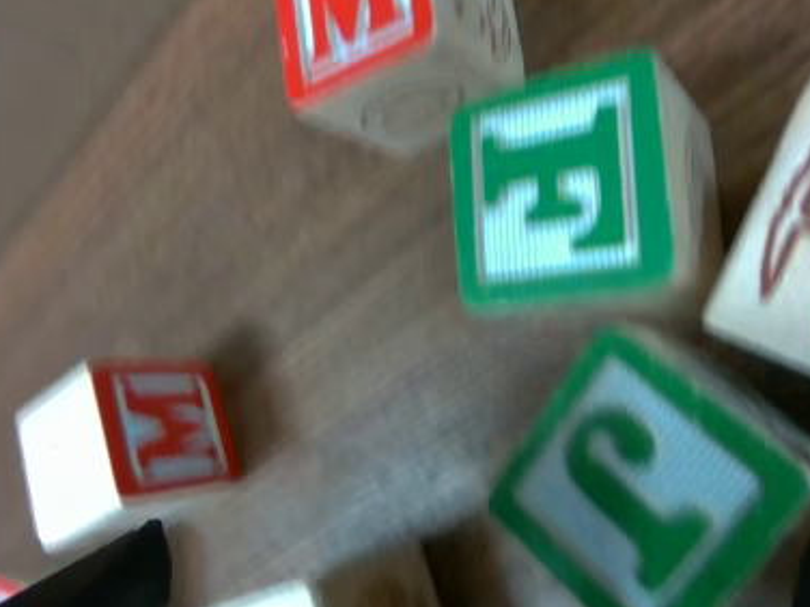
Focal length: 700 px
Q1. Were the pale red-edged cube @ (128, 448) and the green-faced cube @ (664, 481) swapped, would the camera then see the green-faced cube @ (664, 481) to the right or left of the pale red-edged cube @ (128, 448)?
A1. left

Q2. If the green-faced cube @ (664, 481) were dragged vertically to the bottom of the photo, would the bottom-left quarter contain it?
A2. no

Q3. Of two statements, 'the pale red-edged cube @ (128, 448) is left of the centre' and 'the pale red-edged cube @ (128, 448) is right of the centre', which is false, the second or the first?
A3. the second

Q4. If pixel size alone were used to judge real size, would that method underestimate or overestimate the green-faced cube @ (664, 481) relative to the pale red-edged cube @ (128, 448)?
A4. overestimate

